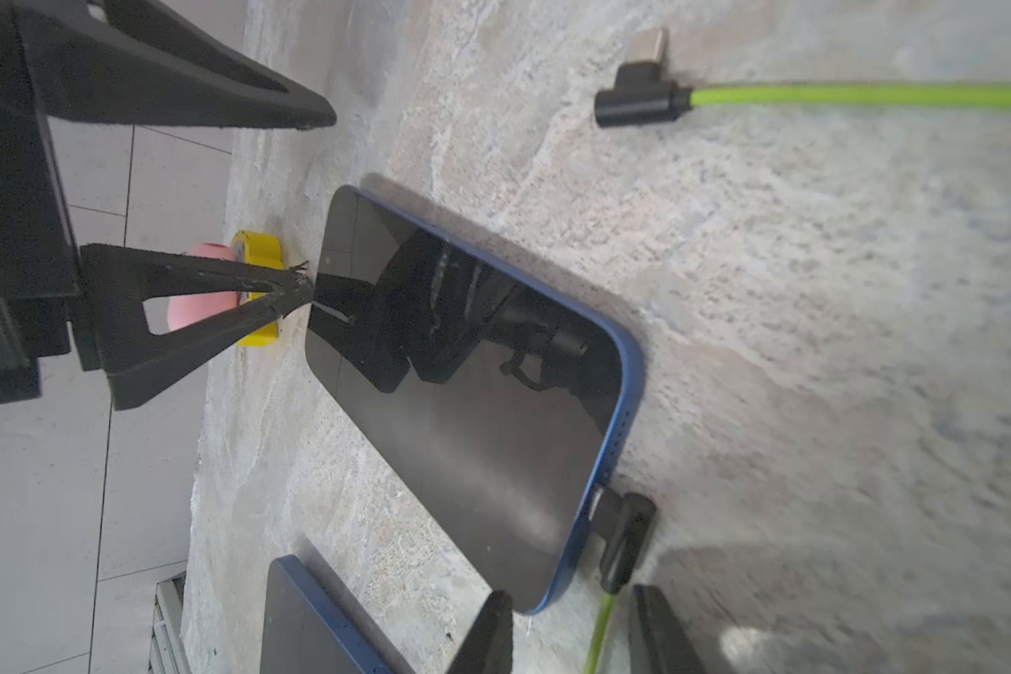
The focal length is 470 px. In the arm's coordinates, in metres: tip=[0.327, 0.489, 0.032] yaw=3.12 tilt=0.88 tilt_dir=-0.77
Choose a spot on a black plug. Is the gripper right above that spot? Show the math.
Black plug: pixel (620, 534)
Going straight down, the gripper lands at: (595, 612)
Gap right in the image ≈ 0.004 m
Gap up in the image ≈ 0.014 m
Image right, in the arm's axes = (cos(yaw), sin(yaw)) = (cos(3.12), sin(3.12)) = (-1.000, 0.022)
Image up, in the arm's axes = (-sin(yaw), cos(yaw)) = (-0.022, -1.000)
Move = gap right × image right + gap up × image up = 0.004 × (-1.000, 0.022) + 0.014 × (-0.022, -1.000) = (-0.004, -0.014) m
Target = tip + move = (0.327, 0.489) + (-0.004, -0.014) = (0.323, 0.475) m
Distance to move = √((-0.004)² + (-0.014)²) = 0.015 m
Lined up (within 0.02 m)? 0.015 < 0.02, so yes
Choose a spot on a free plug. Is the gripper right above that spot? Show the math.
Free plug: pixel (638, 97)
Going straight down, the gripper lands at: (595, 612)
Gap right in the image ≈ 0.011 m
Gap up in the image ≈ 0.098 m
Image right, in the arm's axes = (cos(yaw), sin(yaw)) = (cos(3.12), sin(3.12)) = (-1.000, 0.022)
Image up, in the arm's axes = (-sin(yaw), cos(yaw)) = (-0.022, -1.000)
Move = gap right × image right + gap up × image up = 0.011 × (-1.000, 0.022) + 0.098 × (-0.022, -1.000) = (-0.013, -0.098) m
Target = tip + move = (0.327, 0.489) + (-0.013, -0.098) = (0.314, 0.391) m
Distance to move = √((-0.013)² + (-0.098)²) = 0.099 m
Lined up (within 0.02 m)? 0.099 ≥ 0.02, so no
